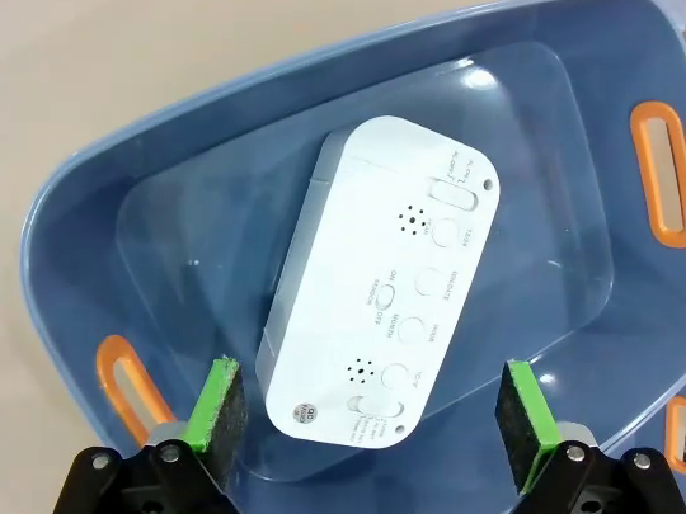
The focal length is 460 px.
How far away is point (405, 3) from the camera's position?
217 millimetres

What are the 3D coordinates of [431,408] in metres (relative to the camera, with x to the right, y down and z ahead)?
(0.051, 0.088, 0.255)

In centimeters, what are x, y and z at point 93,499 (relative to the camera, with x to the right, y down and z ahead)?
(-5.1, 4.9, 7.4)

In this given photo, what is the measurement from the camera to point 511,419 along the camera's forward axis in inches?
4.66

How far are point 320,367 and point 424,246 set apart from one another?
62 mm

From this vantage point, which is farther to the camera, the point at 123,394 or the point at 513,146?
the point at 513,146

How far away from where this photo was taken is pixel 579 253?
0.26 metres

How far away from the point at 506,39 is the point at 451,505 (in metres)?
0.23

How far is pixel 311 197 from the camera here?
0.20 metres

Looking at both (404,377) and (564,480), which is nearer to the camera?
(564,480)

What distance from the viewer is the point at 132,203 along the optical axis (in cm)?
19.9

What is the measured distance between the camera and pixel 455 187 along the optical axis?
0.578ft

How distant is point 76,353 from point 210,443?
0.208 feet

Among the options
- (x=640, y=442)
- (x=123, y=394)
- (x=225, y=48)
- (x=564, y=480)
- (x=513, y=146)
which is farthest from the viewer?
(x=640, y=442)

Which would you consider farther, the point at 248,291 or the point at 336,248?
the point at 248,291

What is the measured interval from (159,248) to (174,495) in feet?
0.48

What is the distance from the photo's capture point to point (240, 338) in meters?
0.22

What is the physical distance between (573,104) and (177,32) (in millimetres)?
222

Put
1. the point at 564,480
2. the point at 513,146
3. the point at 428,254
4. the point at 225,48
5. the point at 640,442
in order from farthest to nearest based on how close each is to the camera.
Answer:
the point at 640,442 → the point at 513,146 → the point at 225,48 → the point at 428,254 → the point at 564,480

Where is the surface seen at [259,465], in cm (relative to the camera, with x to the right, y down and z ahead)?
(-4.7, 11.6, 23.8)

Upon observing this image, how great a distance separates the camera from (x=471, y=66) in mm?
224

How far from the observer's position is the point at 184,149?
0.18 meters

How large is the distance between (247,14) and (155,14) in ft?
0.15
